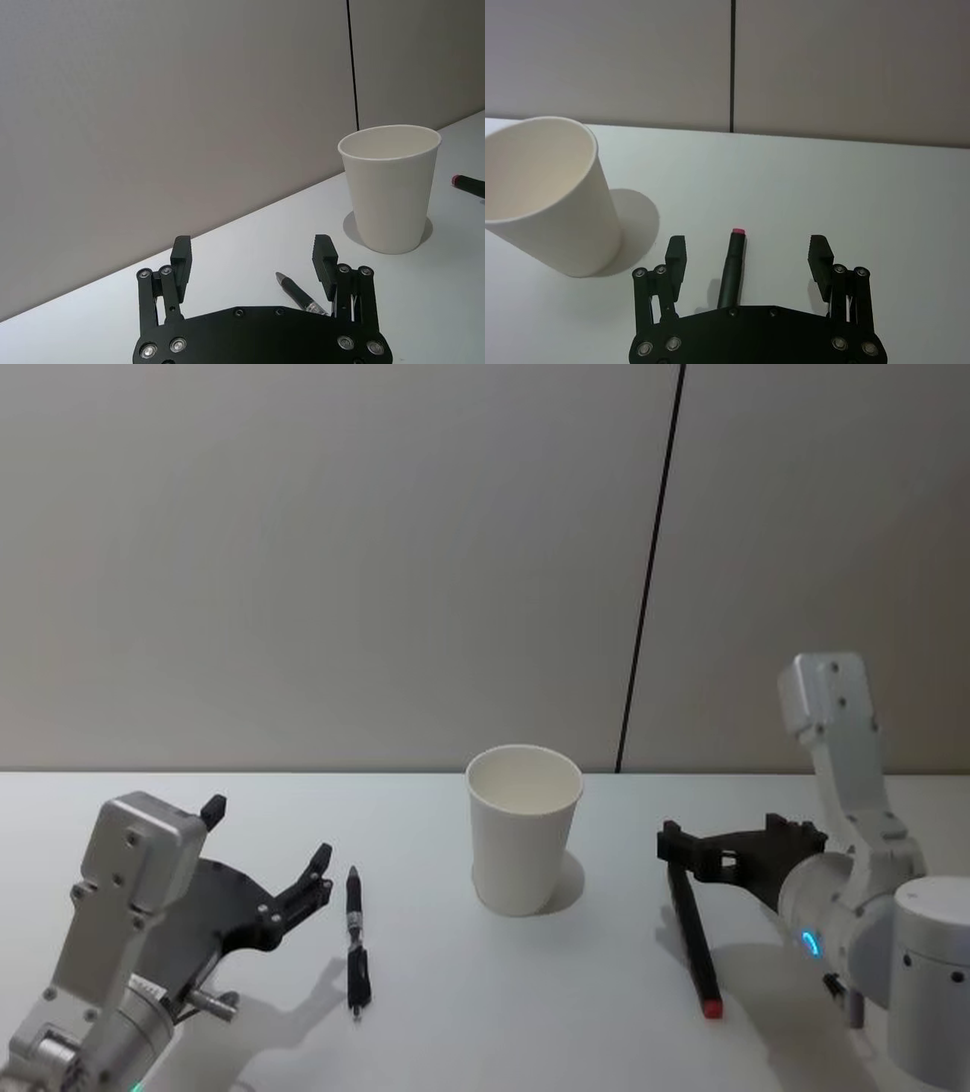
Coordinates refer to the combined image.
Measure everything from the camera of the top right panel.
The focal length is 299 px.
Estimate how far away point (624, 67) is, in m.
0.31
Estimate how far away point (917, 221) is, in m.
0.29
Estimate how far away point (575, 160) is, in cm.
22.6
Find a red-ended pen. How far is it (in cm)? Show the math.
Pixel: (732, 265)
Edge pixels: (723, 268), (744, 270)
Size in pixels = √((744 - 723)² + (270 - 268)²) = 21 px
Real size ≈ 1.7 cm
Depth = focal length × real size / size in pixels = 299 × 1.7 / 21 = 24.2 cm
